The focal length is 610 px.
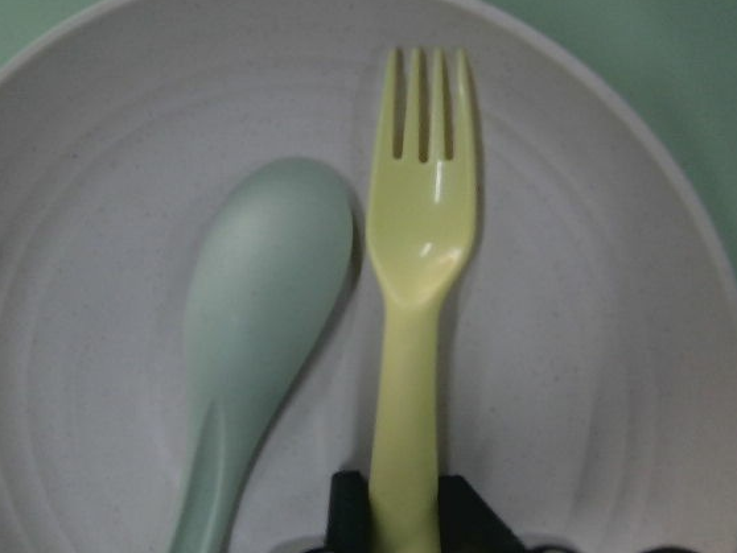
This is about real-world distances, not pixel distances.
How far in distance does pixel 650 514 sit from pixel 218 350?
4.05 inches

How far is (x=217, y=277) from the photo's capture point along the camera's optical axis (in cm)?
14.1

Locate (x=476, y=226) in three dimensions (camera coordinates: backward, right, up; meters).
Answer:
(-0.144, 0.025, 0.012)

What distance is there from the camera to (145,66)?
0.14 m

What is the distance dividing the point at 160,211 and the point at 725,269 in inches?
4.91

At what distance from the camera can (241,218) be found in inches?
5.61

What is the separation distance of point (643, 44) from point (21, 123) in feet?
0.47

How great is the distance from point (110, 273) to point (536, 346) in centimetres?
10.6

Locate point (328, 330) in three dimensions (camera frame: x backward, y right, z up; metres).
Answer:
(-0.149, -0.010, -0.013)

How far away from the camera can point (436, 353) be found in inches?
5.79

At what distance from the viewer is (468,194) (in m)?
0.14

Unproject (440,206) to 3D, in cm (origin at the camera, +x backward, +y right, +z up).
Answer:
(-14.2, 1.7, 1.6)

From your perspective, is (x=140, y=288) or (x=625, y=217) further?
(x=140, y=288)

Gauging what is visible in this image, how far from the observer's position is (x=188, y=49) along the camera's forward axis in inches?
5.39

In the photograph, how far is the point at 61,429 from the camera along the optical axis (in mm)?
157

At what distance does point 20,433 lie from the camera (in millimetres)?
157

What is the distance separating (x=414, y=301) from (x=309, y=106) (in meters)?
0.05

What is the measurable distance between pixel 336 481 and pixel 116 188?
3.55 inches

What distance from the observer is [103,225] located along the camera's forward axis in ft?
0.49
